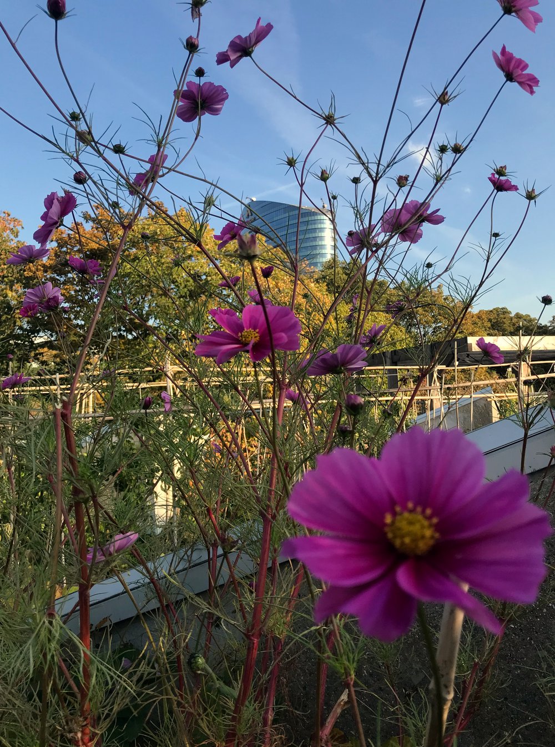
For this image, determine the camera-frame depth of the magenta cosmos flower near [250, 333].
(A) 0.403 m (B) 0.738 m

A

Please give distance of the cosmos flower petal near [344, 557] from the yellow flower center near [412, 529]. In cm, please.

2.3 cm

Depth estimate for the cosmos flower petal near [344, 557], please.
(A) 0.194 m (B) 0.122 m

A

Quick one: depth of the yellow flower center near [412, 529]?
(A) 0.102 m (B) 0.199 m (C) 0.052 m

B

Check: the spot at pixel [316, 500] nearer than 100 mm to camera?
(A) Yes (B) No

B

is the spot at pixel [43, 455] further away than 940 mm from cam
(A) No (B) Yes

A

